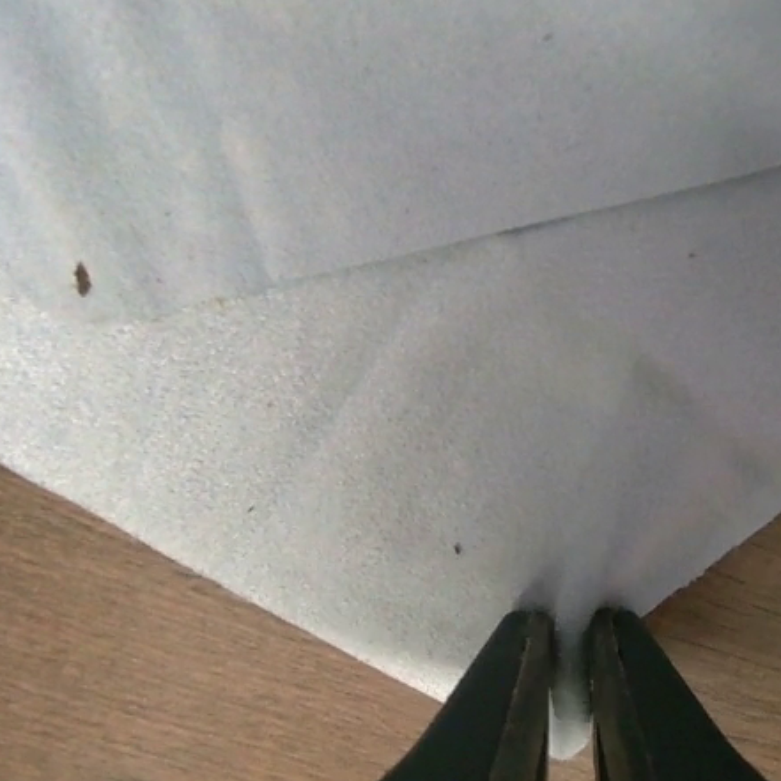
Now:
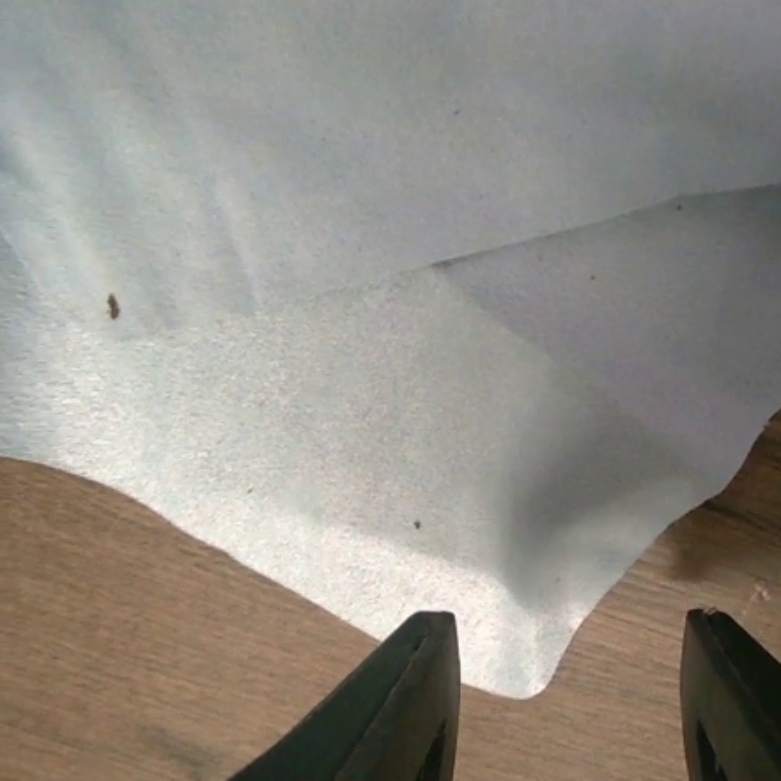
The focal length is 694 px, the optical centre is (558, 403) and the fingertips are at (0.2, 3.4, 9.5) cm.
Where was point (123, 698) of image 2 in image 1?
[93, 747]
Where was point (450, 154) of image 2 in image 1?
[532, 93]
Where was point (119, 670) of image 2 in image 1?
[90, 714]
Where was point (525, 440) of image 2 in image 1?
[596, 448]
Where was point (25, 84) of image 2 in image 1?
out of view
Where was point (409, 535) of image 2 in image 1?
[448, 561]
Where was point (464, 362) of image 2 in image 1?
[530, 353]
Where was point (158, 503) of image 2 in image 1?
[133, 524]
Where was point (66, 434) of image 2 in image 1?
[22, 434]
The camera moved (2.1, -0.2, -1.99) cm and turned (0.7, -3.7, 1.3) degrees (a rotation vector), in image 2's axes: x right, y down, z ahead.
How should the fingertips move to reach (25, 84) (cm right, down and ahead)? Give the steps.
Same point in image 1: out of view, so can't triangulate
Depth by eye ≈ 8.9 cm
Right of the camera = (x - centre x) × depth / focal length = (25 - 558) × 8.9 / 694 = -6.8 cm
Down from the camera = (y - centre y) × depth / focal length = (84 - 403) × 8.9 / 694 = -4.1 cm
From the fingertips = (right, down, depth) - fingertips = (-6.8, -4.1, 8.9) - (0.2, 3.4, 9.5) = (-7.0, -7.5, -0.6) cm
Between the fingers? no
